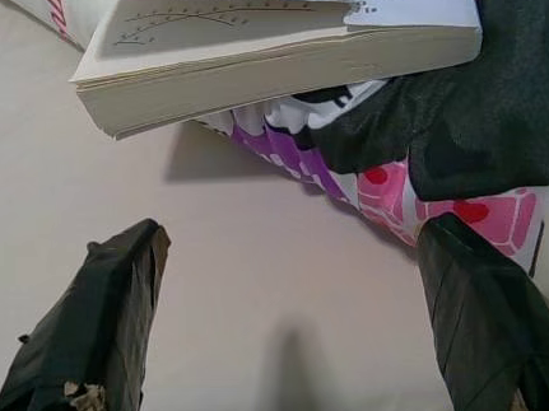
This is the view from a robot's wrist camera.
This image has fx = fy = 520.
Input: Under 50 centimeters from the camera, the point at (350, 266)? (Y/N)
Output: Y.
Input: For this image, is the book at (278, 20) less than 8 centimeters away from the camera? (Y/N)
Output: N.
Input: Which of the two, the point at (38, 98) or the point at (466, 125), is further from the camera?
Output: point at (38, 98)
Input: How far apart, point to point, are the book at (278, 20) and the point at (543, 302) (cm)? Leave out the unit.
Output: 12.3
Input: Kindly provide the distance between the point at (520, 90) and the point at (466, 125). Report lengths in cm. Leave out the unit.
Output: 1.6
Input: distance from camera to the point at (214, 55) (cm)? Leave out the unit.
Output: 17.4
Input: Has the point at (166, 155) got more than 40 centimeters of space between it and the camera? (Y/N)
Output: N.
